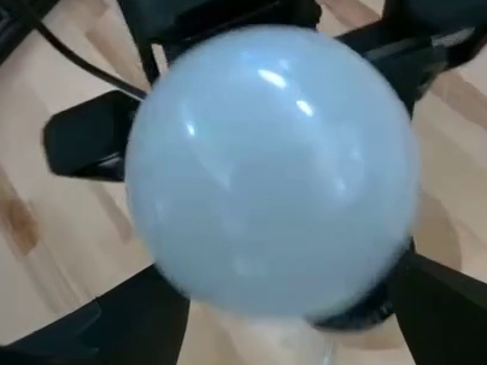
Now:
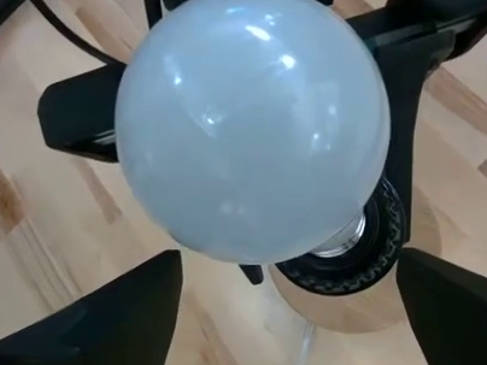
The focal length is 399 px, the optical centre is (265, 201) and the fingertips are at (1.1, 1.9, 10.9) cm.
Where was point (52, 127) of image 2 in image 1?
[56, 156]
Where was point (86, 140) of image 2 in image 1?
[89, 165]
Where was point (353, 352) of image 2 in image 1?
out of view
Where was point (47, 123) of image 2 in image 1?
[52, 152]
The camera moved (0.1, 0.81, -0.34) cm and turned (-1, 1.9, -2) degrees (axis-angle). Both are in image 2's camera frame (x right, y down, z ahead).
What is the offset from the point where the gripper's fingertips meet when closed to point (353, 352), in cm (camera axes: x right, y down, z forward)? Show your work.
Same point in image 1: out of view, so can't triangulate
Estimated depth ≈ 33.8 cm
Right of the camera = (x - centre x) · depth / focal length = (353 - 265) · 33.8 / 399 = 7.5 cm
Down from the camera = (y - centre y) · depth / focal length = (352 - 201) · 33.8 / 399 = 12.8 cm
From the fingertips = (right, down, depth) - fingertips = (7.5, 12.8, 33.8) - (1.1, 1.9, 10.9) = (6.4, 10.9, 22.9) cm
Is that point where the fingertips would close? no
